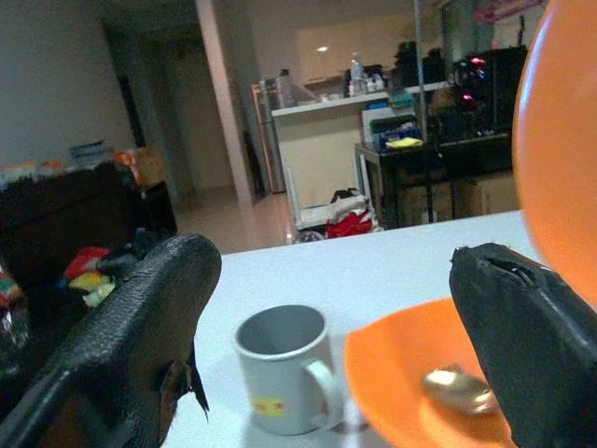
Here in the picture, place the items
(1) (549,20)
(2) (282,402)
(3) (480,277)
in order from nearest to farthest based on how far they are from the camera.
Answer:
(3) (480,277)
(1) (549,20)
(2) (282,402)

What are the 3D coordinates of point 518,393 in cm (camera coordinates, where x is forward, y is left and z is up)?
(7.3, -4.2, -3.2)

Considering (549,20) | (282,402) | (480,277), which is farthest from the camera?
(282,402)

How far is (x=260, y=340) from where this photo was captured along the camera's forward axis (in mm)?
346

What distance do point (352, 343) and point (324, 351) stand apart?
23 mm

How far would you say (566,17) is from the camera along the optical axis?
0.694 ft

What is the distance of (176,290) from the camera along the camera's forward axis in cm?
7.4

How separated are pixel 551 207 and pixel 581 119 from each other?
0.050 meters

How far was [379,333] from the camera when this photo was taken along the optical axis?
32.0cm

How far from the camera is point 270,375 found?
0.294 metres

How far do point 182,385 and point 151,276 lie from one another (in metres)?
0.021

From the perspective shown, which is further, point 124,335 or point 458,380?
point 458,380

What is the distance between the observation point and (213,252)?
3.84 inches

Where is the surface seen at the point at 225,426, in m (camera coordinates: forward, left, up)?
(0.325, 0.064, -0.172)

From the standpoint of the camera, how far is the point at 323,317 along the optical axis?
1.059 ft

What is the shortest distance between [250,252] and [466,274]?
26.13 inches

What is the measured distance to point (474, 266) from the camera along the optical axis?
8.5 centimetres

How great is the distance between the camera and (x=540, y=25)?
0.725 feet

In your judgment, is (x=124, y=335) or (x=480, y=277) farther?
(x=480, y=277)

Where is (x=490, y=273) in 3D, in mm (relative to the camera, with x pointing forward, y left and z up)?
(79, -39, -10)

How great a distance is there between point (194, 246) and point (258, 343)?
0.911 feet

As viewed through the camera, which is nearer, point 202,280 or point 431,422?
point 202,280

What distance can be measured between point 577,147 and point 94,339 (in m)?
0.245
